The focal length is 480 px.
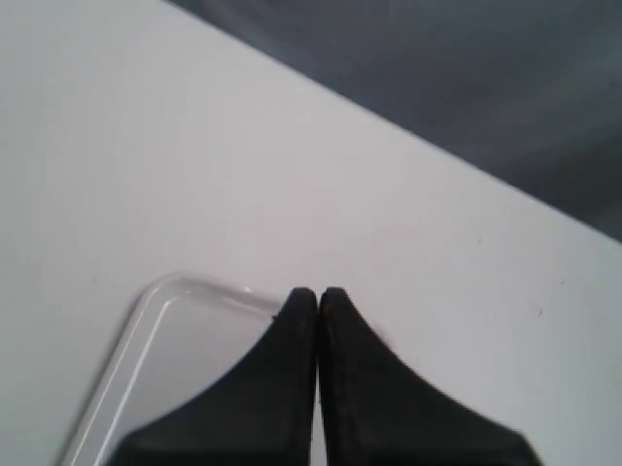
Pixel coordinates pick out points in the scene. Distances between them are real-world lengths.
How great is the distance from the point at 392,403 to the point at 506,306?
392mm

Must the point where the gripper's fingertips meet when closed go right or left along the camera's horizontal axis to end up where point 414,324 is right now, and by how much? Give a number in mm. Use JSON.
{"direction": "right", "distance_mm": 83}

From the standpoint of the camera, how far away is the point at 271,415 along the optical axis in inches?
2.44

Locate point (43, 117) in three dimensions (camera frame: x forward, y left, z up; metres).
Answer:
(0.423, 0.234, 0.084)

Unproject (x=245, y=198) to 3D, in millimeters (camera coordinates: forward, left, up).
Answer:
(421, 58, 14)

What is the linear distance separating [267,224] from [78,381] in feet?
0.59

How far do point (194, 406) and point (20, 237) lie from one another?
1.159ft

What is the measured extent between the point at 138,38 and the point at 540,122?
72.8 cm

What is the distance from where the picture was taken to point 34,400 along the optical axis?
29.9cm

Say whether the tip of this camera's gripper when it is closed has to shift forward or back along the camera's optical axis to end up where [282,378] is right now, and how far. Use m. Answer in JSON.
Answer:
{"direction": "back", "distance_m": 0.045}

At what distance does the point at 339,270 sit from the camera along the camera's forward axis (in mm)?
402

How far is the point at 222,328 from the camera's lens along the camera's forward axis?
35.0 centimetres

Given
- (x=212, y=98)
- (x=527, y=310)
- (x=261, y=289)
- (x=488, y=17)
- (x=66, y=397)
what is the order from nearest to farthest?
(x=66, y=397) → (x=261, y=289) → (x=527, y=310) → (x=212, y=98) → (x=488, y=17)

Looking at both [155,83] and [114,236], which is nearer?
[114,236]

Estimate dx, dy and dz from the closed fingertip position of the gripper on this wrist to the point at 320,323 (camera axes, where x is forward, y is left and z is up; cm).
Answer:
(-2.0, 0.0, 1.1)

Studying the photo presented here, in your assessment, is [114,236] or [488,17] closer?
[114,236]

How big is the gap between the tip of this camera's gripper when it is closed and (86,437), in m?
0.24

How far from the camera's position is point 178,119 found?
45.6 centimetres

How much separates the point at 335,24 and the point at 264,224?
1.914ft

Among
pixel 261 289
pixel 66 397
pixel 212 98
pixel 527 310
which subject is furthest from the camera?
pixel 212 98

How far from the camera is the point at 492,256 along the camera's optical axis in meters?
0.45

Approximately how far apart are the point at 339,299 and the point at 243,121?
0.39 m

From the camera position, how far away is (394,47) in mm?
877

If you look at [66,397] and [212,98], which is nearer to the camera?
[66,397]

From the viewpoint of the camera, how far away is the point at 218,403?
6.6 centimetres

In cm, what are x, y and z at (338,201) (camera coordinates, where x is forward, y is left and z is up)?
(44.3, -2.6, 1.2)

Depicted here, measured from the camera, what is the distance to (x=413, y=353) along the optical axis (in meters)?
0.38
